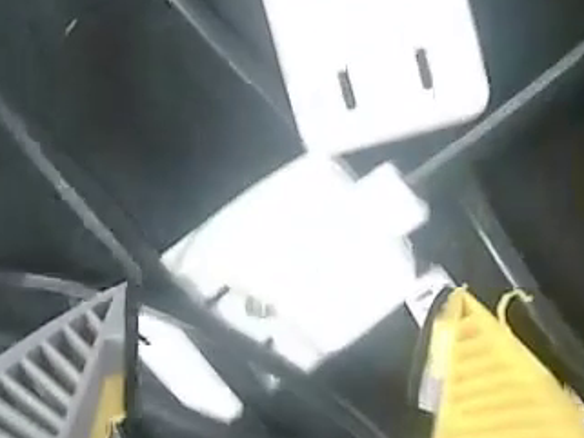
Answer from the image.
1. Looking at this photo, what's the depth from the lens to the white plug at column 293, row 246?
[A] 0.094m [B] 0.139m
B
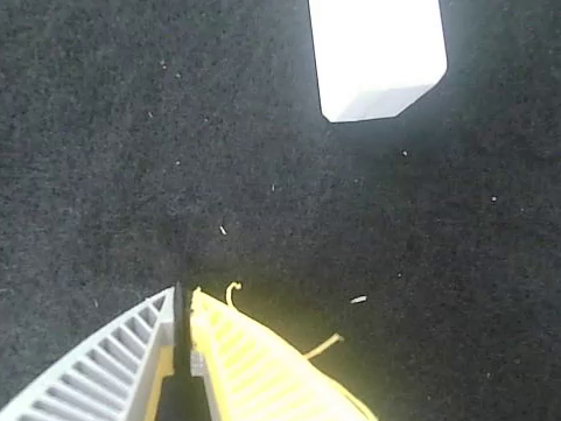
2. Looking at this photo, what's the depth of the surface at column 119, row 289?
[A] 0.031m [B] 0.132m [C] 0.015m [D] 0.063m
B
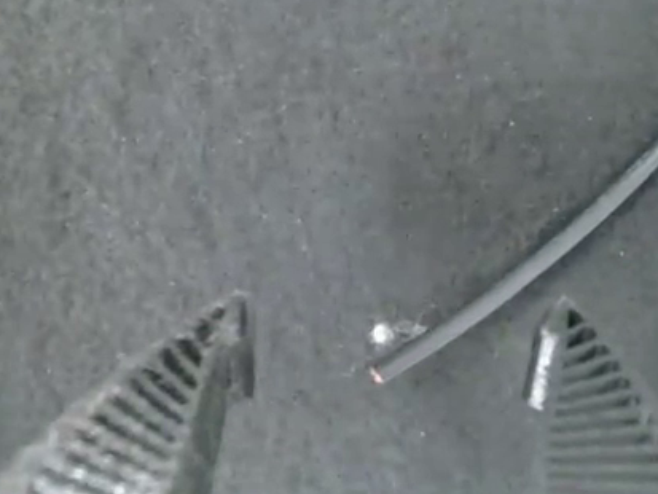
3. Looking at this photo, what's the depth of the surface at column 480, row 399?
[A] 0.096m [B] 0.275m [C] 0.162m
C
